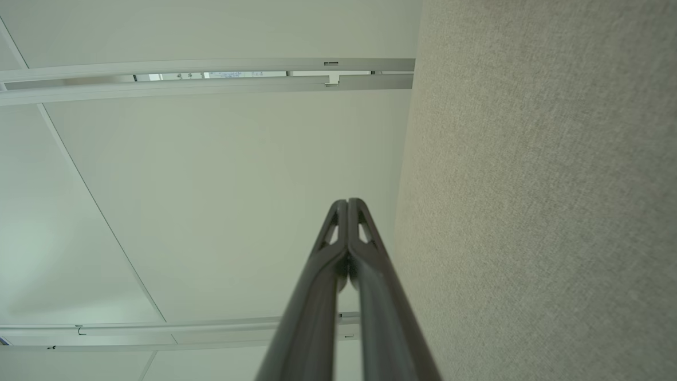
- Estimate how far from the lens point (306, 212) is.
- I'd estimate 92.1 cm.
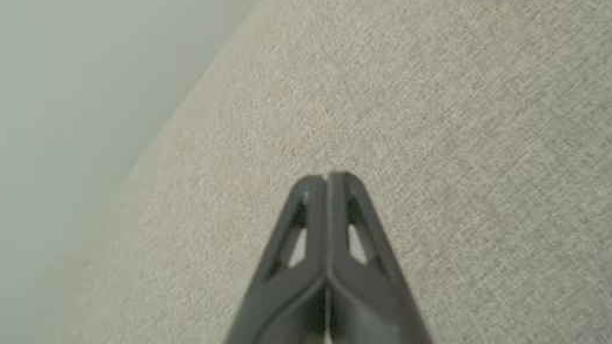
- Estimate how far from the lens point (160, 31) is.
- I'd estimate 77.2 cm.
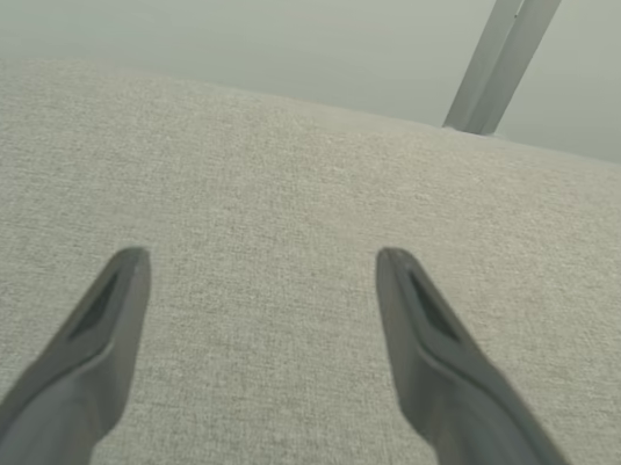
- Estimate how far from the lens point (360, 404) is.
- I'd estimate 20.6 cm.
